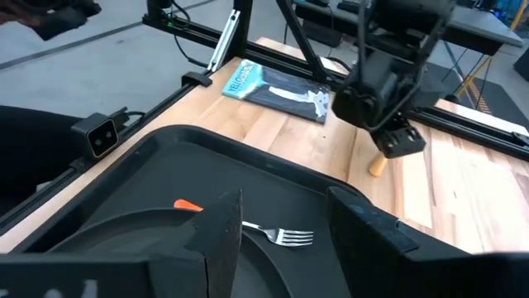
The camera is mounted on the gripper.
Where is the fork near (269, 233) left-right relative to the gripper fingers, and how far?

left: 3 mm

Going 400 mm along the direction the fingers point: short of the fork near (269, 233) still? Write 1 for yes and 0 for no.

0

Per the end effector's camera, does it need to go up or down to point at the fork near (269, 233)?

down

